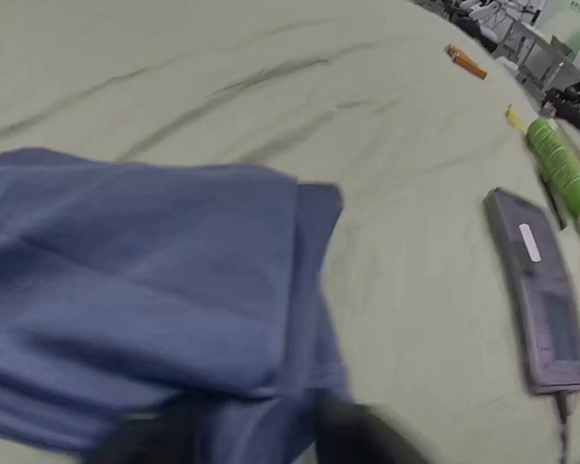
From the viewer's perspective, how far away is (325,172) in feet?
0.694

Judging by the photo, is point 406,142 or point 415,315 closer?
point 415,315

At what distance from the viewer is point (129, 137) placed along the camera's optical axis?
0.637 ft

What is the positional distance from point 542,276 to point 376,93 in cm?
22.2

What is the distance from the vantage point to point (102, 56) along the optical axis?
0.821 feet

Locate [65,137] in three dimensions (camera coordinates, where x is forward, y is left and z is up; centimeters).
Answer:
(18.2, 15.3, 6.9)

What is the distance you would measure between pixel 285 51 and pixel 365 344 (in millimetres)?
298

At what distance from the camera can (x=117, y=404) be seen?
0.080 meters

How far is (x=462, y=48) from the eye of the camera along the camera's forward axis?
2.031ft

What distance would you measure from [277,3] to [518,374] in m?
0.566

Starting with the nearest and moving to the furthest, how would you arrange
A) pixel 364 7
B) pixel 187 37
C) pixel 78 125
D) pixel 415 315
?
pixel 415 315
pixel 78 125
pixel 187 37
pixel 364 7

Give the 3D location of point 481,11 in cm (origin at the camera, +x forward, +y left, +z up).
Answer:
(326.8, -266.9, 303.4)

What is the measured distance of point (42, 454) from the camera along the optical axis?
0.298 ft

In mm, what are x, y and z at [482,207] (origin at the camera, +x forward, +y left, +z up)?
(238, -160, 22)

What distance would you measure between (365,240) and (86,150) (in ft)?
0.613

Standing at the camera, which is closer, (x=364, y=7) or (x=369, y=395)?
(x=369, y=395)

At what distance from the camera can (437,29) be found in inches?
26.44

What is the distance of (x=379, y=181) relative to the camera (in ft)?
0.720

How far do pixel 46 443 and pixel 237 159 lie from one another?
0.188 metres

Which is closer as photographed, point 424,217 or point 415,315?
point 415,315

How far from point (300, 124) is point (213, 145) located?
7.0 cm

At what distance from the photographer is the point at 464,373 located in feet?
0.508

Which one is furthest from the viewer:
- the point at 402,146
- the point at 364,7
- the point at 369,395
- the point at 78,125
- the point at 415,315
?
the point at 364,7
